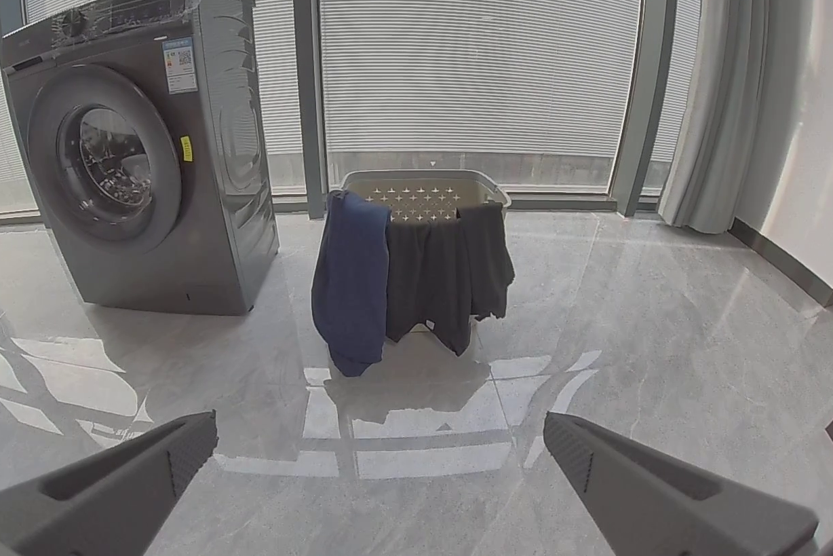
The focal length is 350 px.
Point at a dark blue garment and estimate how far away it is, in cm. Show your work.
Location: (350, 284)
Edges: (313, 282), (387, 285)
Size in pixels = √((387 − 313)² + (285 − 282)²) = 74 px
Physical size ≈ 15.8 cm
Distance from the camera = focal length × physical size ÷ size in pixels = 350 × 15.8 ÷ 74 = 74.7 cm
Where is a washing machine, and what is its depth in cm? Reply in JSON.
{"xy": [133, 93], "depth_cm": 60.9}
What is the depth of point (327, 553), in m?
0.443
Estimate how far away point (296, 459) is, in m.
0.594
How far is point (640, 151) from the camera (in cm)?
136.9
